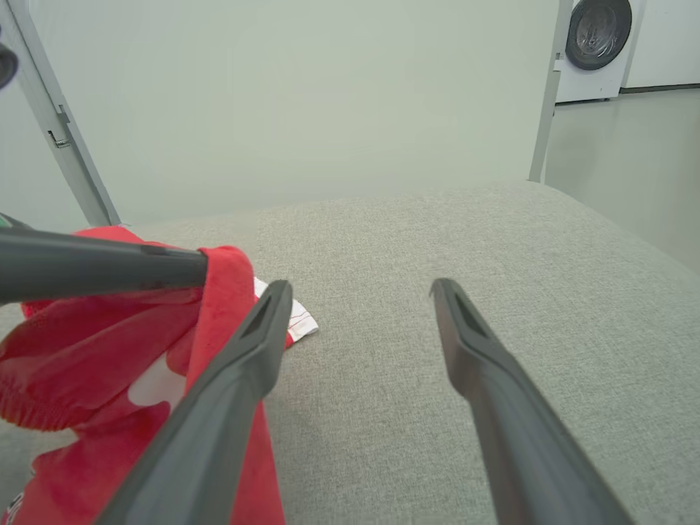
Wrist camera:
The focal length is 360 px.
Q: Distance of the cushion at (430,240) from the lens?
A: 356 mm.
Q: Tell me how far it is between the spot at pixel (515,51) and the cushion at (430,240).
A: 523 mm.
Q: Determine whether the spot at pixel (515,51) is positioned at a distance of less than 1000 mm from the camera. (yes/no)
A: Yes.
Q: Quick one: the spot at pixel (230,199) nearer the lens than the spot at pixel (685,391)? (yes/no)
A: No.
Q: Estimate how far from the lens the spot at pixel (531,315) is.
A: 261 mm.
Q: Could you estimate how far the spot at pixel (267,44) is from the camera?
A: 613 mm.
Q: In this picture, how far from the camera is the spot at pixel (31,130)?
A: 657 mm.
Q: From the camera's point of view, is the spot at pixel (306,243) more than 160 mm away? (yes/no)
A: Yes.
